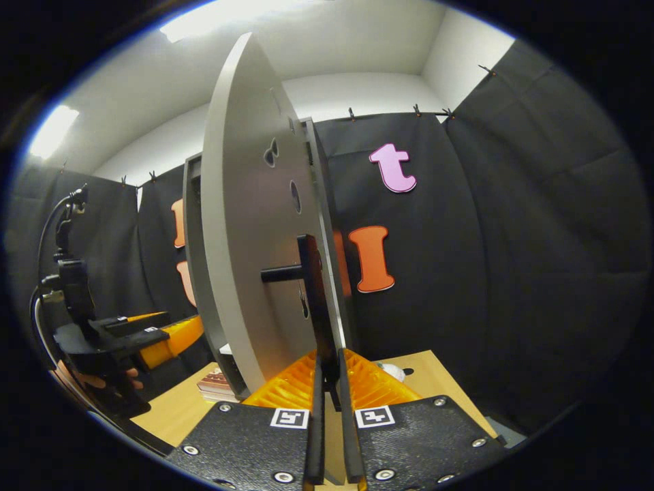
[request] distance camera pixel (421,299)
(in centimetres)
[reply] About 86.8 centimetres.
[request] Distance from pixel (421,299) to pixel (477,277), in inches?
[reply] About 14.0 inches.
